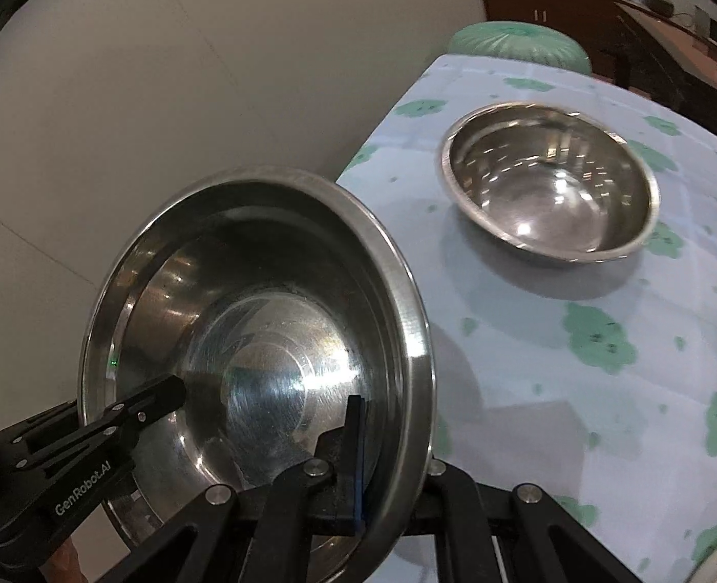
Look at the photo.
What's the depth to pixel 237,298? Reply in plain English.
About 166 millimeters from the camera.
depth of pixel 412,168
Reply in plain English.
Approximately 296 millimeters.
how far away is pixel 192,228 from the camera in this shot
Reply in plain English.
Looks like 141 millimeters.
